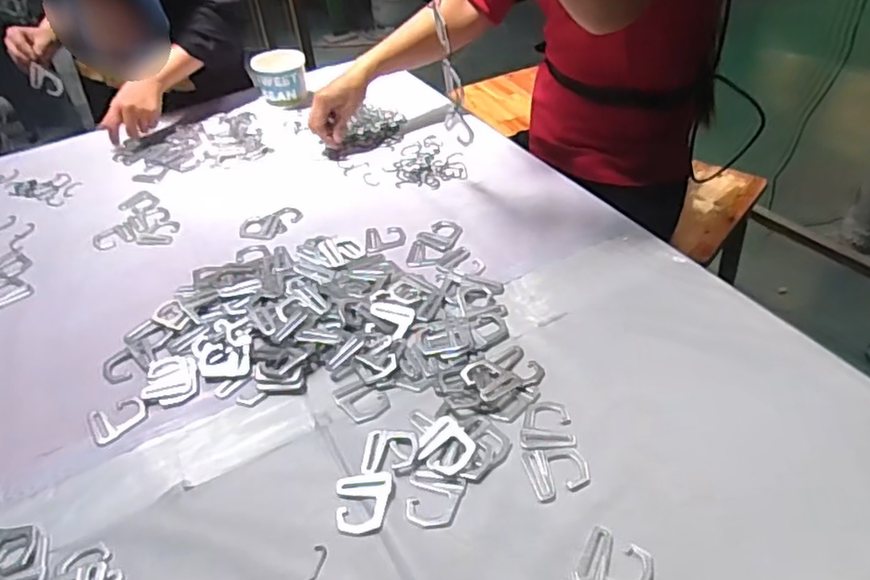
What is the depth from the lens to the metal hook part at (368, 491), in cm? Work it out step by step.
Edge pixels: (363, 474), (363, 535)
Real span across the line of sight ≈ 5.1 cm
Span in pixels = 535 - 474 = 61 px
Focal length ≈ 630 px
Distance = focal length · real span / span in pixels = 630 · 5.1 / 61 = 52.7 cm
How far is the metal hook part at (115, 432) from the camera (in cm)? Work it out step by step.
Edge pixels: (90, 431), (147, 411)
Real span across the line of sight ≈ 5.9 cm
Span in pixels = √((147 - 90)² + (431 - 411)²) = 60 px
Distance = focal length · real span / span in pixels = 630 · 5.9 / 60 = 62.0 cm
